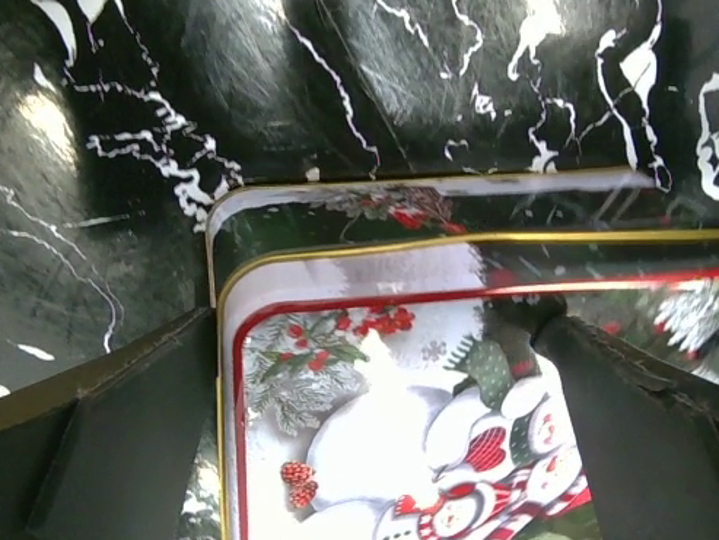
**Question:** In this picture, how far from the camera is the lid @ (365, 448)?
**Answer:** 15.5 cm

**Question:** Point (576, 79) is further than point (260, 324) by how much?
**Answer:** 6.0 cm

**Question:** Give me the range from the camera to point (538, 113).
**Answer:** 19.0 cm

